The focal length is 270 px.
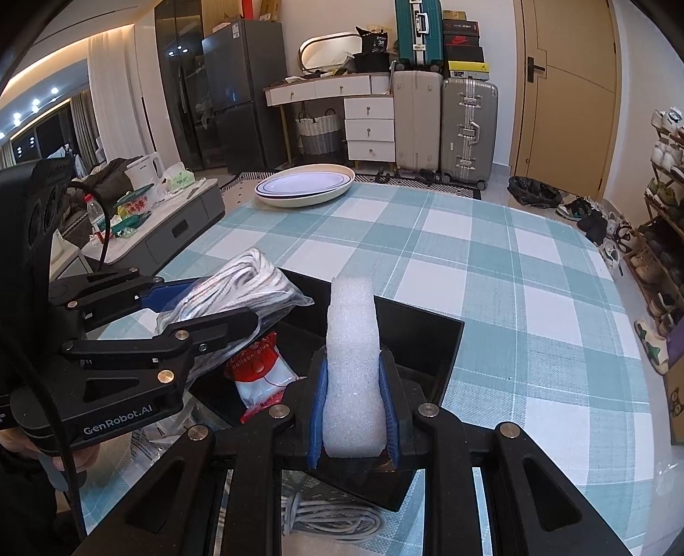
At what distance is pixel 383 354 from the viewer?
4.28 inches

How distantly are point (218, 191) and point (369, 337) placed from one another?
3.719ft

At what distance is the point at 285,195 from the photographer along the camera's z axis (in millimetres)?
432

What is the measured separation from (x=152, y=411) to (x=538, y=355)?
29.1 centimetres

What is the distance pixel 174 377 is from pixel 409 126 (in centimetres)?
181.2

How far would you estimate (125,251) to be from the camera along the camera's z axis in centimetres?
66.2

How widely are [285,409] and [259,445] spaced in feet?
0.06

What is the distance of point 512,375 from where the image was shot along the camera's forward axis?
191 mm

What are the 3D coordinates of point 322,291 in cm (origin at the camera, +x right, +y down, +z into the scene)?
(-1.4, 1.0, 19.8)

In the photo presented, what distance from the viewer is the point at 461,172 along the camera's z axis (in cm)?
152.0

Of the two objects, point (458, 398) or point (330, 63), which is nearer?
point (458, 398)

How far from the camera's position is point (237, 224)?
445 mm

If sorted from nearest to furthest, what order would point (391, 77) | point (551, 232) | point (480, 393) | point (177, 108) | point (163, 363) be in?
point (163, 363), point (480, 393), point (551, 232), point (391, 77), point (177, 108)

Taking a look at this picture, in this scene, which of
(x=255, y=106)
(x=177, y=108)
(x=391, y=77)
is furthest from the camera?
(x=177, y=108)

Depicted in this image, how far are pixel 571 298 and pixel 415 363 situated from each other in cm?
23.9

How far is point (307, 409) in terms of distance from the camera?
79 mm

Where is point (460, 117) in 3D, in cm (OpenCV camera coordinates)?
(70.0, -98.4, 130.3)

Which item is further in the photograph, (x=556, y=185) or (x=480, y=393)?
(x=556, y=185)

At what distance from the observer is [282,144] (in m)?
2.08

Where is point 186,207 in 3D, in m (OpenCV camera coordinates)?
(-0.591, -0.274, 0.881)

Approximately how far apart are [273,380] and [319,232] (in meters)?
0.25

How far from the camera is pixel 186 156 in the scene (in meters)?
2.51

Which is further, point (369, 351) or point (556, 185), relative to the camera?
point (556, 185)
